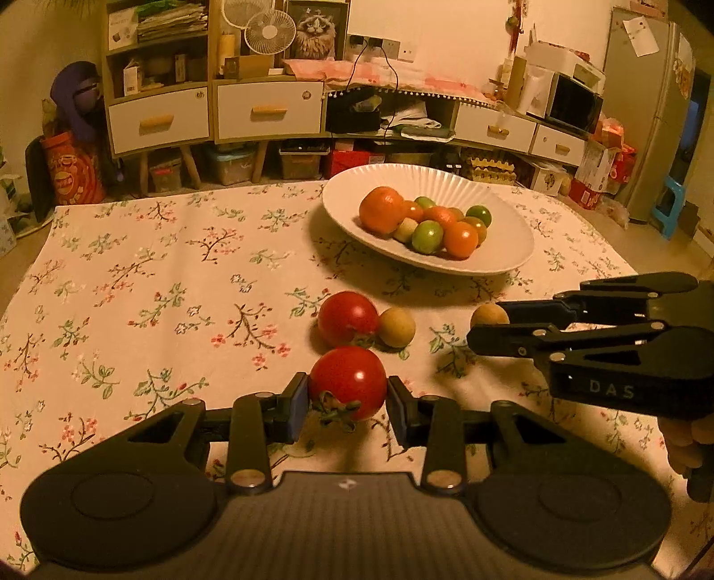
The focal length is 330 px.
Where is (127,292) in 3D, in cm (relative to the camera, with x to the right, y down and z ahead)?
(-18.2, -1.1, 23.3)

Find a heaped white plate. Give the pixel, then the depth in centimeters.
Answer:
[500,258], 27.4 centimeters

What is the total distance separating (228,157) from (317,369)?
115.7 cm

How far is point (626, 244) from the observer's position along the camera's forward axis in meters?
1.304

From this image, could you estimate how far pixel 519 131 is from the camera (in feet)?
4.043

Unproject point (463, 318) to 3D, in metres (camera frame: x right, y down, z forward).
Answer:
(0.090, 0.010, 0.248)

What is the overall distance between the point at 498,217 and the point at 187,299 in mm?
316

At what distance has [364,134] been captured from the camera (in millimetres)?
1117

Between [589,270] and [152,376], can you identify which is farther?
[589,270]

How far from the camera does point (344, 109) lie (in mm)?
1031

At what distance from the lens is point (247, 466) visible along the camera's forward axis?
0.065 meters

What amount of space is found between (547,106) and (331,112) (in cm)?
103.6

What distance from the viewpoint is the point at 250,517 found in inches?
1.92

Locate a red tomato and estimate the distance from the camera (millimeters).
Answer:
(347, 381), 137 millimeters

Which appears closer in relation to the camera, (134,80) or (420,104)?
(134,80)

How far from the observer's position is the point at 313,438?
173 mm

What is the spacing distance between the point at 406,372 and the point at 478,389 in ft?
0.164

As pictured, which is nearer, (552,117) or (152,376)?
(152,376)

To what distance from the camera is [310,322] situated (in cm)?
23.5
